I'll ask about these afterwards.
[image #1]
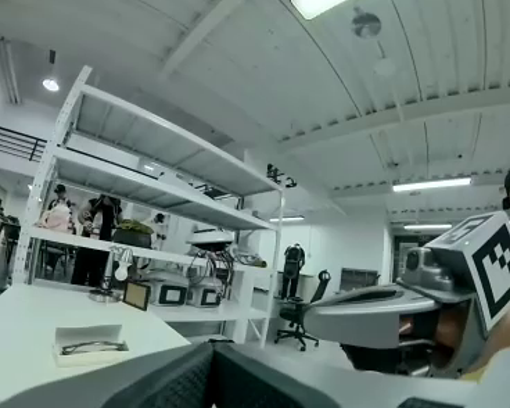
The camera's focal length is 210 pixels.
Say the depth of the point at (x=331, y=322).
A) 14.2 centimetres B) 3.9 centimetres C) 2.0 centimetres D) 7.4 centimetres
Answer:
A
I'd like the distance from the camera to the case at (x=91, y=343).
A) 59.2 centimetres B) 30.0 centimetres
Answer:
B
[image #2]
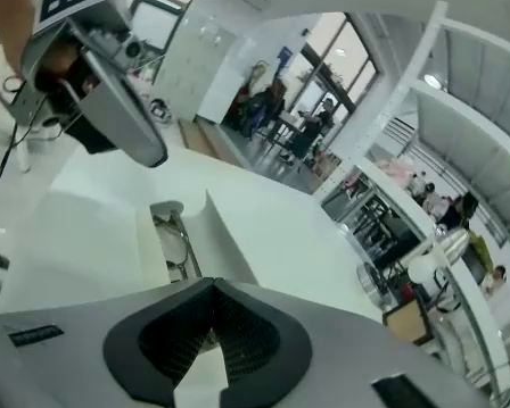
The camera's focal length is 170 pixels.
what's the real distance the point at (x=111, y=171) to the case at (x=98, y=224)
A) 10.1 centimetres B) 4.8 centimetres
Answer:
A
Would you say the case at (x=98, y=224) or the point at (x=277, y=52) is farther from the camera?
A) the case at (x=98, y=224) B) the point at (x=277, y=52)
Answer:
B
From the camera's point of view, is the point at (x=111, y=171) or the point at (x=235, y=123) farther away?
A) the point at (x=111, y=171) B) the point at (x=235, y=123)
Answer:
B
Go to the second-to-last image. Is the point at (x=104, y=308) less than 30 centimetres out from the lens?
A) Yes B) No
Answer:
B
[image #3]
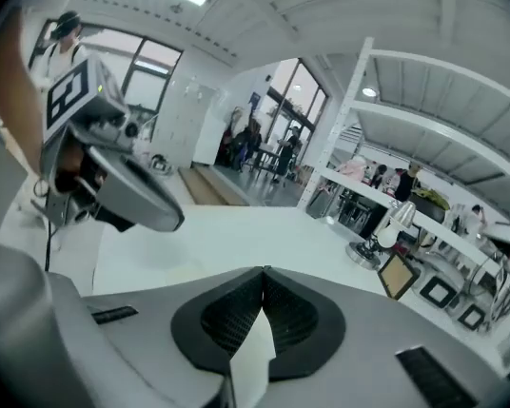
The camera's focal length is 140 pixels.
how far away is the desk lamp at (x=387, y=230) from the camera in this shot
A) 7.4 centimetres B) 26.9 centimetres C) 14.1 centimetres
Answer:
B
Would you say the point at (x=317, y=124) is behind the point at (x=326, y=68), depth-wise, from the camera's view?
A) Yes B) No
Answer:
A
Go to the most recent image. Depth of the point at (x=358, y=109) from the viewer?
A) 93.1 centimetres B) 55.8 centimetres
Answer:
B
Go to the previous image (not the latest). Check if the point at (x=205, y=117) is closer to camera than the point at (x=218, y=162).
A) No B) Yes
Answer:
A
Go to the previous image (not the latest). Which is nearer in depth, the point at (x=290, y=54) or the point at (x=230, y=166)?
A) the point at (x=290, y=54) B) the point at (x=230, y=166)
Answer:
B
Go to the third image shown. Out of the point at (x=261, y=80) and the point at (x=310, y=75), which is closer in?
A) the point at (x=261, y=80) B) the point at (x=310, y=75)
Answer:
A
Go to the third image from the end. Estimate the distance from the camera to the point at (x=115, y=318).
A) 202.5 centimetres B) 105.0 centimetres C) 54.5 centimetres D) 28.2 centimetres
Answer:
C
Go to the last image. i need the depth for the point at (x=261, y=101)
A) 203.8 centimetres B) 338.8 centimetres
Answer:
B
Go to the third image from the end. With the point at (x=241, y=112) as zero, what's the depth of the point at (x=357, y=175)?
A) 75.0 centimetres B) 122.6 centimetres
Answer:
B
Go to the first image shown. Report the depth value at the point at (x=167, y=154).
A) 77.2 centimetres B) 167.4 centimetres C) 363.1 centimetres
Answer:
B
